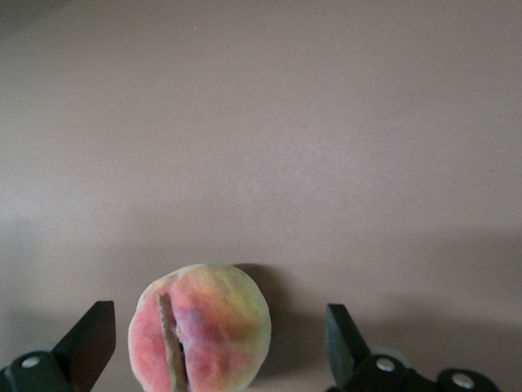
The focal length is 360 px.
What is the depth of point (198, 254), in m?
0.25
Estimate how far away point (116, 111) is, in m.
0.30
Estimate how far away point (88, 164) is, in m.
0.31
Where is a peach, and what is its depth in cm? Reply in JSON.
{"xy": [200, 327], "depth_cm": 17.5}
